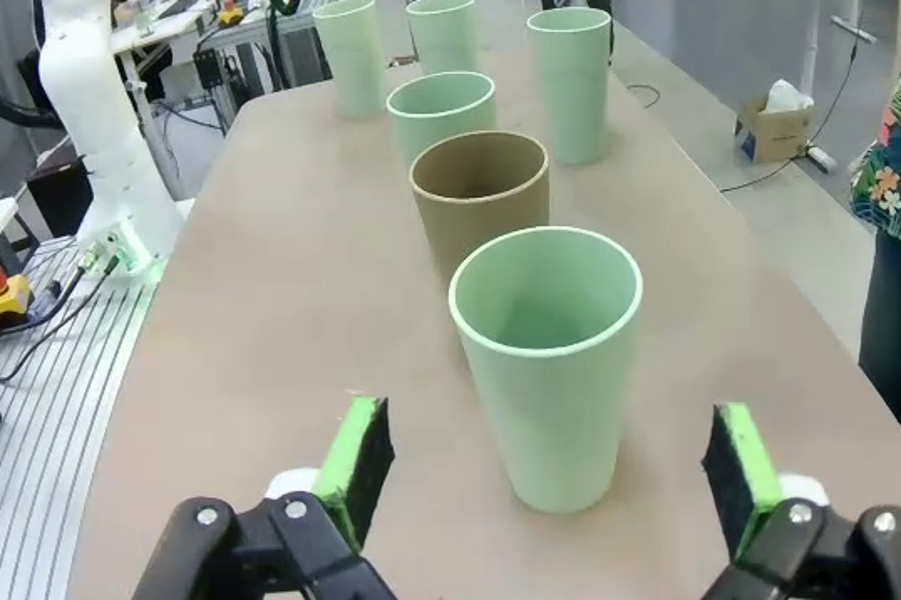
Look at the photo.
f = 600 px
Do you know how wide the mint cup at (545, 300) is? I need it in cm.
About 7.3cm

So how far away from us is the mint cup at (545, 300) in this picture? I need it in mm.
About 323mm

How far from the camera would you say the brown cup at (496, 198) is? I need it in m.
About 0.334m

